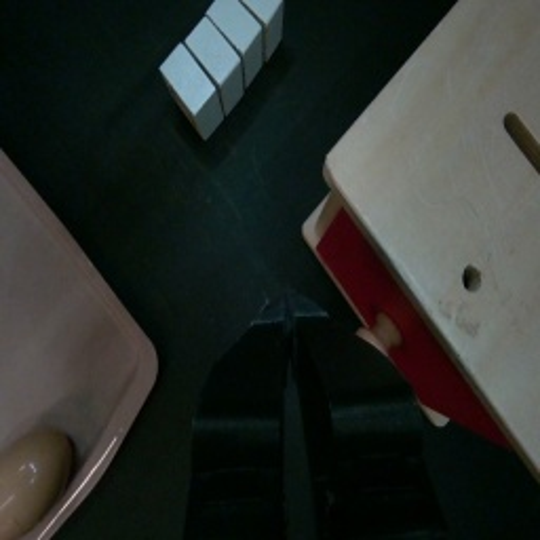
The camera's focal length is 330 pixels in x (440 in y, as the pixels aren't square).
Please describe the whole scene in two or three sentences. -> A black gripper extends from the bottom of the view over a dark surface. On the right is a light wooden box with a red drawer front and a round wooden knob, while on the left is a pale pink tray holding a smooth, brownish, egg-shaped object. Several white blocks are lined up in a row near the top.
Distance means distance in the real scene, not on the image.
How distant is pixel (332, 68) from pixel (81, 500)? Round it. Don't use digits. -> thirty-two centimetres
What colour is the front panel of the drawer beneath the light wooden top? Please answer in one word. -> Red
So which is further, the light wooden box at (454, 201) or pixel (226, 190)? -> pixel (226, 190)
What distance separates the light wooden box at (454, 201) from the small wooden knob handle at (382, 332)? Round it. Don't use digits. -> seven centimetres
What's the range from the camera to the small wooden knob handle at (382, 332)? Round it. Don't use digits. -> nineteen centimetres
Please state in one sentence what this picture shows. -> The picture shows a dark gripper above a dark surface, with a light wooden box, a pale pink tray and a row of white blocks around it.
